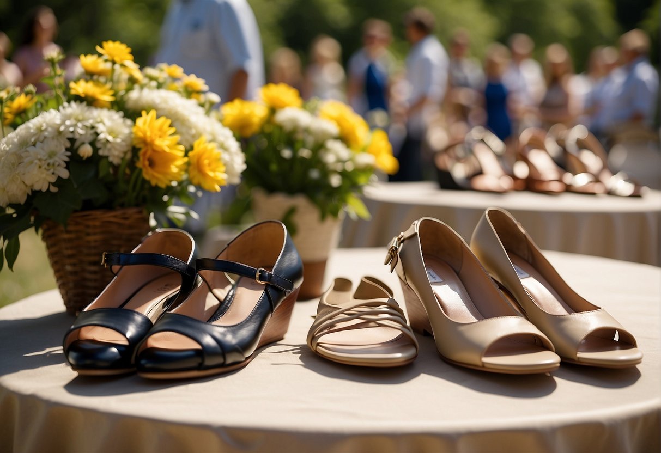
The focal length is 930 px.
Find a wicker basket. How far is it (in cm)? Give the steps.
Pixel: (89, 250)
Opposite edges: (58, 285), (131, 207)
Apparent span = sqrt((131 - 58)^2 + (285 - 207)^2) = 107 px
Physical span ≈ 14.0 cm
Depth = focal length * physical span / apparent span = 930 * 14.0 / 107 = 121.7 cm
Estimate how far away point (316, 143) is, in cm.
137.8
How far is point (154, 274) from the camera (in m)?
1.18
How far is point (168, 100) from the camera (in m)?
1.20
